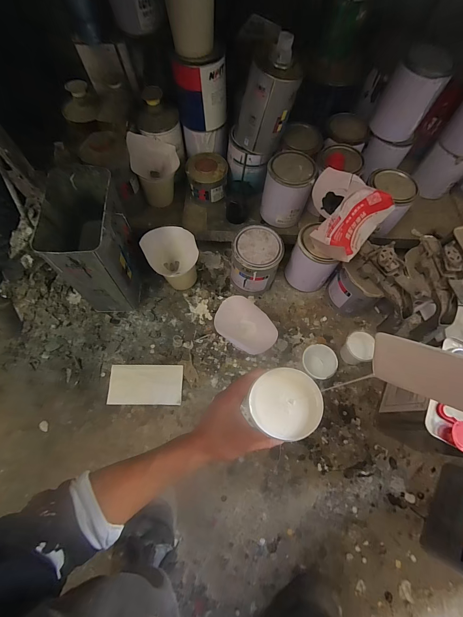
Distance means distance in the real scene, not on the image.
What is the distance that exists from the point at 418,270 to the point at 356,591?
591mm

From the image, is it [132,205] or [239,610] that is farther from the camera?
[132,205]

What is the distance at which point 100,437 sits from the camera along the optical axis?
559mm

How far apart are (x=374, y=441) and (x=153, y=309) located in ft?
1.822

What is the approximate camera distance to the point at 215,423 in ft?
1.181

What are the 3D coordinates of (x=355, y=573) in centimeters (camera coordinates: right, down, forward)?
(21.9, 46.7, 49.6)

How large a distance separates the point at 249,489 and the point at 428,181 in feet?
2.778

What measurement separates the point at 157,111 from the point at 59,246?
37.6 centimetres

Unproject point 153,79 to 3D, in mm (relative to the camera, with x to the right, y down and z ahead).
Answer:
(-169, -498, 613)

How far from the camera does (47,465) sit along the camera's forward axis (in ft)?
1.745

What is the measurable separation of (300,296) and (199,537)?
1.740ft

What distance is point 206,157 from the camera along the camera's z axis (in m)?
0.664

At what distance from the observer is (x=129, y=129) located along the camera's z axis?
2.059 ft

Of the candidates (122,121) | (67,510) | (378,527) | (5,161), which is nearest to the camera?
(67,510)

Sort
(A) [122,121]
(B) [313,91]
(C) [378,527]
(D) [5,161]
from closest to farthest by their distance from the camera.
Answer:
(D) [5,161] → (C) [378,527] → (A) [122,121] → (B) [313,91]

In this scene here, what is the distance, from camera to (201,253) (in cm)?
72.8

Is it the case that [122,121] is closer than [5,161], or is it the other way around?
[5,161]

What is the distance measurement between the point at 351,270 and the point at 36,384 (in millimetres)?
689

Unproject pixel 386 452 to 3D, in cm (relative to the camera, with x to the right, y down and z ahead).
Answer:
(31.3, 29.1, 56.7)

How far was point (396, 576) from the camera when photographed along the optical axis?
19.53 inches

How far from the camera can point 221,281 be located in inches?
27.44

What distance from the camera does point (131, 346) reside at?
0.630 metres

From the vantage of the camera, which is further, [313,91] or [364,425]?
[313,91]
